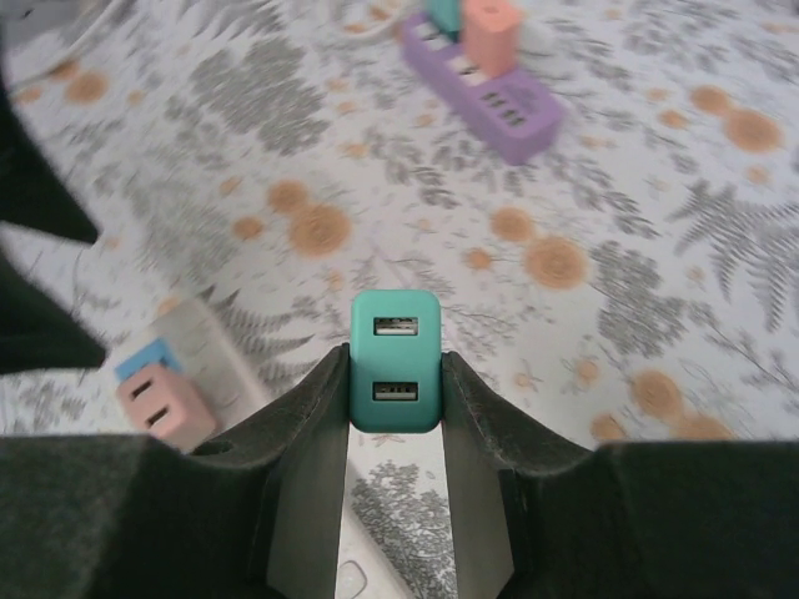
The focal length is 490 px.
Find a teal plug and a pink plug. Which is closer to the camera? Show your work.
Teal plug: pixel (395, 330), depth ≈ 13.6 cm
Pink plug: pixel (162, 402), depth ≈ 24.5 cm
Compare the depths: 13.6 < 24.5
Closer to the camera: teal plug
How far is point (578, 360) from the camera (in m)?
0.31
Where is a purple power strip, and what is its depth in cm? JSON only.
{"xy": [512, 111], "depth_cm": 36.0}
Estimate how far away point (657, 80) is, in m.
0.40
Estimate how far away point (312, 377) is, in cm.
11.5
